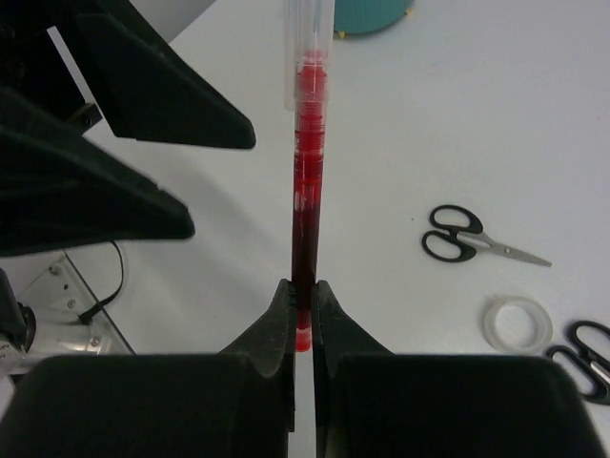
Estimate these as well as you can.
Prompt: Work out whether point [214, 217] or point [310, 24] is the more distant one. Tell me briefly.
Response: Probably point [214, 217].

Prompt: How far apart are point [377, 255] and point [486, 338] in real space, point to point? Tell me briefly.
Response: 123 mm or so.

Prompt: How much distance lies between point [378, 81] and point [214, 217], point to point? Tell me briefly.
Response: 256 mm or so.

